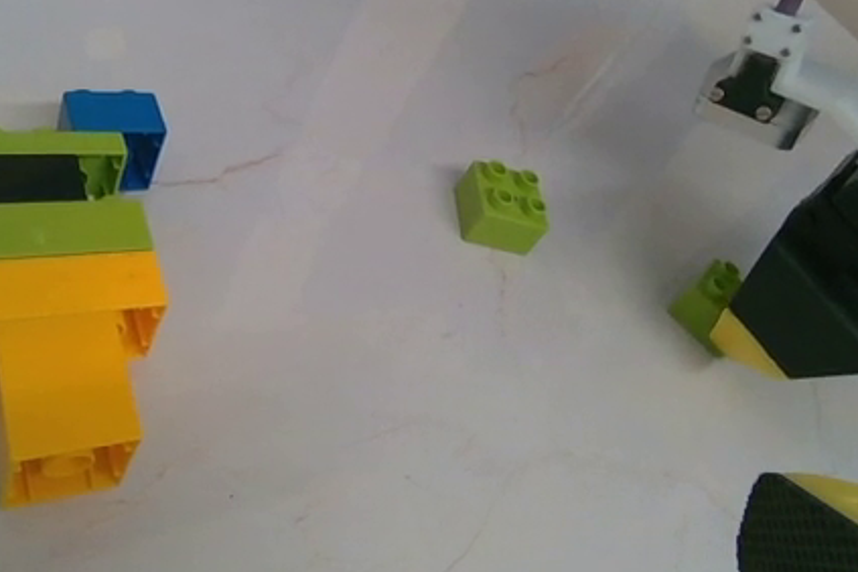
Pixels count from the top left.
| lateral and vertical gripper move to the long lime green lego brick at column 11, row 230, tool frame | Left by 9.3 cm, down by 2.6 cm |
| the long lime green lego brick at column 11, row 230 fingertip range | 15.8 cm |
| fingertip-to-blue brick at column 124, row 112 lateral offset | Left by 7.5 cm |
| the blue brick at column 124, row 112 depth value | 26.6 cm |
